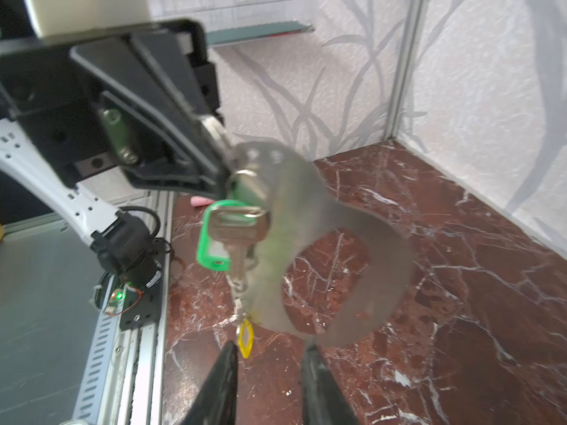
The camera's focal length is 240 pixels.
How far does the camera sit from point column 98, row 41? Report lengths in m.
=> 0.095 m
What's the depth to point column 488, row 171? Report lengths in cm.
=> 58.7 cm
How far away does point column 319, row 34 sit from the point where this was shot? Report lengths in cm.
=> 61.6 cm
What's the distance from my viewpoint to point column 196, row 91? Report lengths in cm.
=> 9.9 cm
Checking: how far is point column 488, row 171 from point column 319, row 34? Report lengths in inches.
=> 19.9 in
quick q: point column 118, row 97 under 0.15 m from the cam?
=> yes
